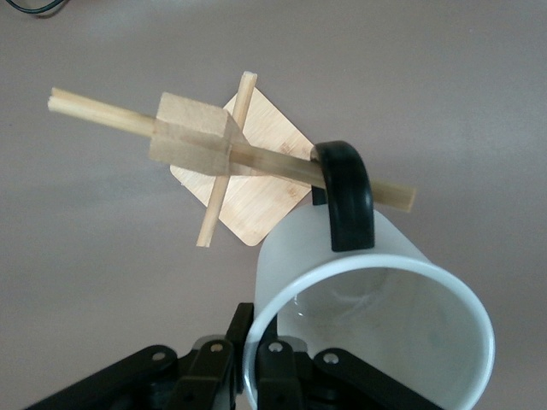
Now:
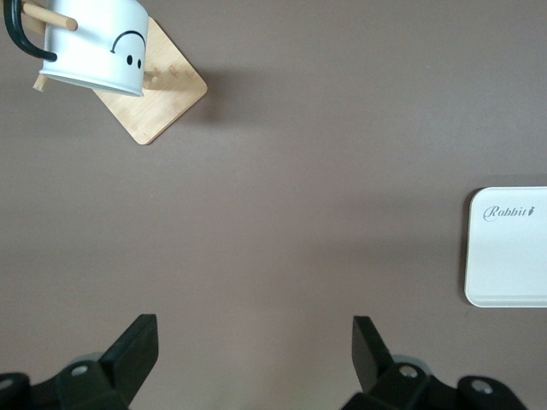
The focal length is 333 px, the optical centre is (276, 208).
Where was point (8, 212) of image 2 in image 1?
[77, 348]
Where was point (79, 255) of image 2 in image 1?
hidden
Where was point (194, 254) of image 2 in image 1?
hidden
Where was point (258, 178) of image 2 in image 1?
hidden
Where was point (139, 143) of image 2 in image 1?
[249, 244]
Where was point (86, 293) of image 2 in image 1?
out of view
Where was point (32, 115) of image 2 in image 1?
[101, 223]
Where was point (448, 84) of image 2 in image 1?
out of view
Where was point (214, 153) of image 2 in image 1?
hidden
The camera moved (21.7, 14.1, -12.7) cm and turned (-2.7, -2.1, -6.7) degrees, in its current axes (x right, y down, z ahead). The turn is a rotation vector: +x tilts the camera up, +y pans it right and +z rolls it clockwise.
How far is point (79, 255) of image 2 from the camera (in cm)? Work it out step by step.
In image 1: hidden, so can't triangulate
Depth ≈ 63.0 cm
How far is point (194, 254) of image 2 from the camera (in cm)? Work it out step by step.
In image 1: hidden, so can't triangulate
Depth ≈ 62.1 cm
